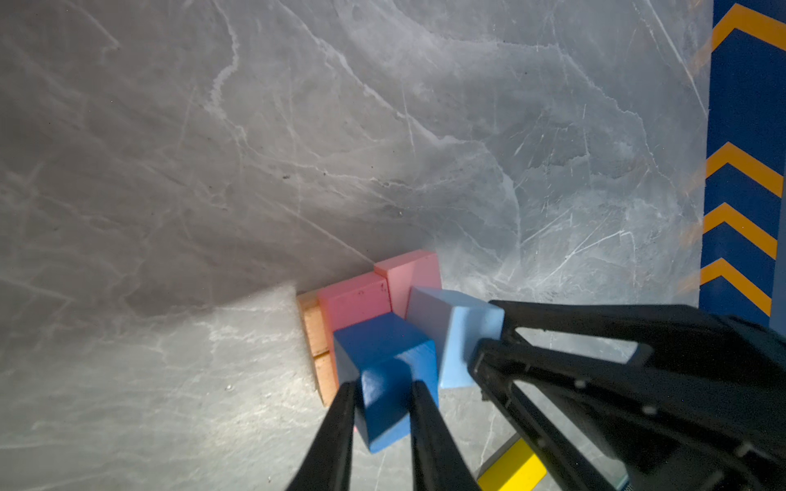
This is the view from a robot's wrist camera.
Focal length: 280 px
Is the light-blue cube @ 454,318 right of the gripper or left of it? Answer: right
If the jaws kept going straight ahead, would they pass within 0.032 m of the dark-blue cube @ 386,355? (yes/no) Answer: yes
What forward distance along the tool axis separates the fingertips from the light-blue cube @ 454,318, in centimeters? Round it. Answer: around 2 cm
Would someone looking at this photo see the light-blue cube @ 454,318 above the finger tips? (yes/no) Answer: yes
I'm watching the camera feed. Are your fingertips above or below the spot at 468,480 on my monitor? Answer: above
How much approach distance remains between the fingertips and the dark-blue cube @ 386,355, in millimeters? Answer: around 5 mm
